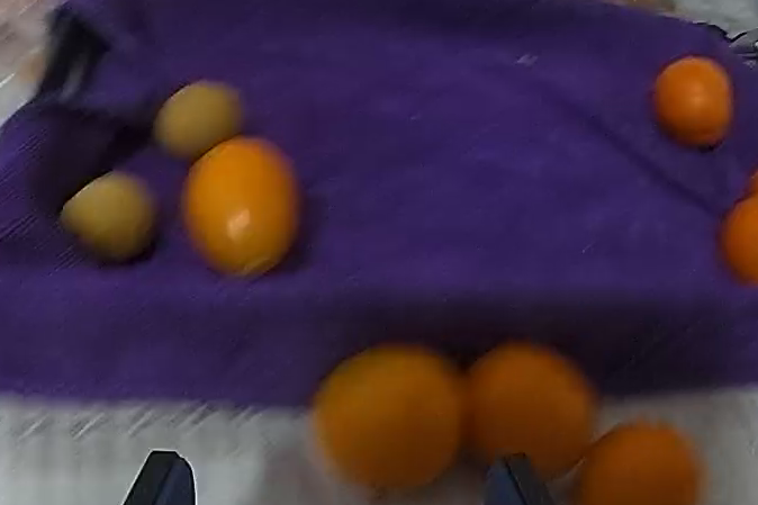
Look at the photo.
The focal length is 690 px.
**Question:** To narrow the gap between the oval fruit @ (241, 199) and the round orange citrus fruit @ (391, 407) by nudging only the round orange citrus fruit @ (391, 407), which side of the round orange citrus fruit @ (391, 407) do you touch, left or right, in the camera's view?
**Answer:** right

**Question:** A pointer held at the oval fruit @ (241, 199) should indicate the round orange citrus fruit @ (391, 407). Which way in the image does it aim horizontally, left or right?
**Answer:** right

